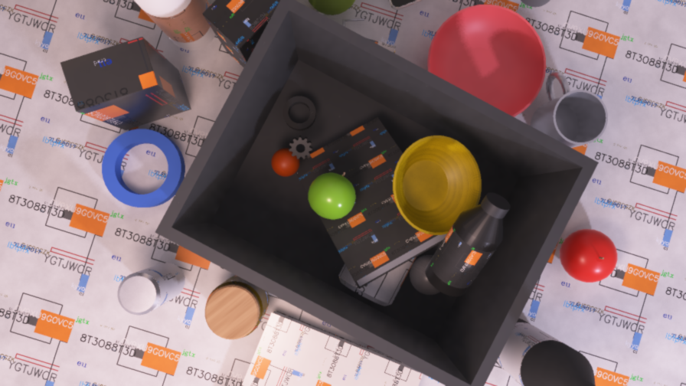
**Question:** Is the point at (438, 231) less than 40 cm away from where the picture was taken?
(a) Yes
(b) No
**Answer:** (b)

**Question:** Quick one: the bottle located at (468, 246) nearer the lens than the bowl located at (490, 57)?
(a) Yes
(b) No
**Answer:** (a)

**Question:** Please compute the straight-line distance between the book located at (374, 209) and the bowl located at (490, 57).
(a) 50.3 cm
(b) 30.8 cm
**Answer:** (b)

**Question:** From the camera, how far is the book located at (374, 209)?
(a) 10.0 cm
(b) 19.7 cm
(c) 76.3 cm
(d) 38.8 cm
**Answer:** (c)

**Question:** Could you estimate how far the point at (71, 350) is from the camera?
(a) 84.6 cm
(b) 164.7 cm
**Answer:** (a)

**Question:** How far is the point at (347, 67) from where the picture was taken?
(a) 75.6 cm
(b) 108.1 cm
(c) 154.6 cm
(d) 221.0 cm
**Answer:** (a)

